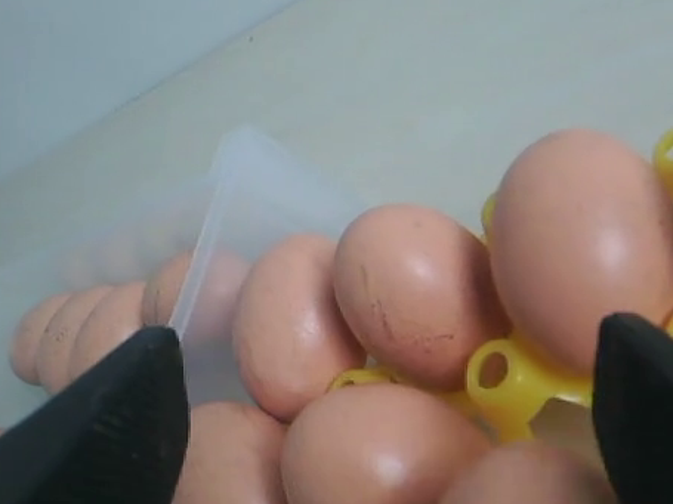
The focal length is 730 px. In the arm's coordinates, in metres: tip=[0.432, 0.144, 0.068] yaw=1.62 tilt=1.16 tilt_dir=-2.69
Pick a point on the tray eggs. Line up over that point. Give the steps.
Tray eggs: at (419, 287)
Spot straight below the gripper: (644, 497)
Error right in the picture ≈ -0.021 m
Error up in the picture ≈ 0.039 m
Picture right, in the arm's axes = (cos(yaw), sin(yaw)) = (cos(1.62), sin(1.62)) = (-0.049, 0.999)
Picture up, in the arm's axes = (-sin(yaw), cos(yaw)) = (-0.999, -0.049)
Move = error right × picture right + error up × picture up = -0.021 × (-0.049, 0.999) + 0.039 × (-0.999, -0.049) = (-0.038, -0.023) m
New position = tip + move = (0.432, 0.144) + (-0.038, -0.023) = (0.394, 0.121) m
Distance to move = √((-0.038)² + (-0.023)²) = 0.044 m
Already lined up (within 0.02 m)? 0.044 ≥ 0.02, so no
